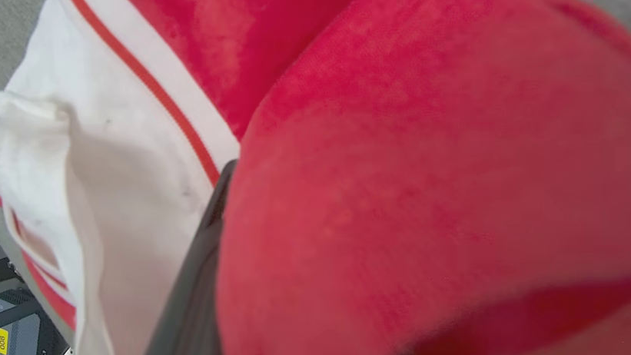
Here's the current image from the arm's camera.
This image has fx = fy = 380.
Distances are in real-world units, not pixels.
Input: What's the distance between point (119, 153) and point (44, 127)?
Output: ~1.1 in.
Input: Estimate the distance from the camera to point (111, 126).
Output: ~4.7 in.
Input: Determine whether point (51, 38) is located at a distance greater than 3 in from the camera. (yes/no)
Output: Yes.
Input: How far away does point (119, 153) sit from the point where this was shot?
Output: ~4.8 in.
